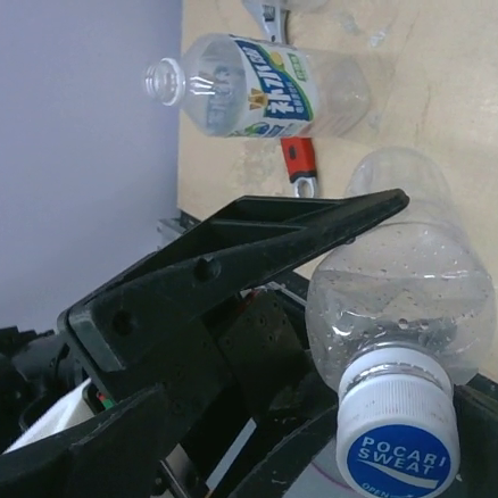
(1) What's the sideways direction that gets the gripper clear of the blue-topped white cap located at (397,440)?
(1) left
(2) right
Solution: 1
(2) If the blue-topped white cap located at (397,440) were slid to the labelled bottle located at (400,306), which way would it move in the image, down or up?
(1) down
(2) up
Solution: 2
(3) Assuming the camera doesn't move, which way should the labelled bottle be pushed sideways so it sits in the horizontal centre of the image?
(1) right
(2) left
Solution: 2
